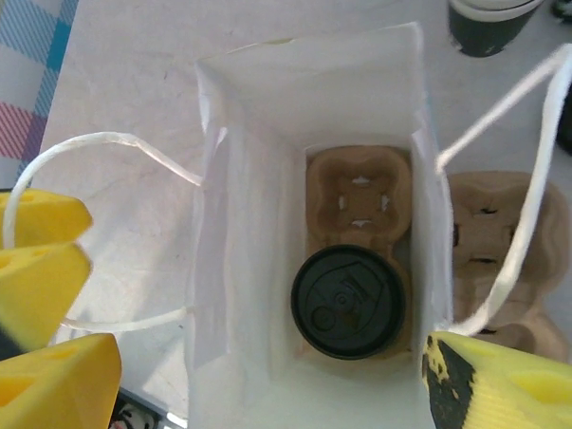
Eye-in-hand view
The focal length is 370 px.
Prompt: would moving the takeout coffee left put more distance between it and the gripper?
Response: no

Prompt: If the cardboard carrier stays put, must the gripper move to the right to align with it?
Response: yes

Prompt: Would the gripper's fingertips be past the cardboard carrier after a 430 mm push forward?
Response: yes

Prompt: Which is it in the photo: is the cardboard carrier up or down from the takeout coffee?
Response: up

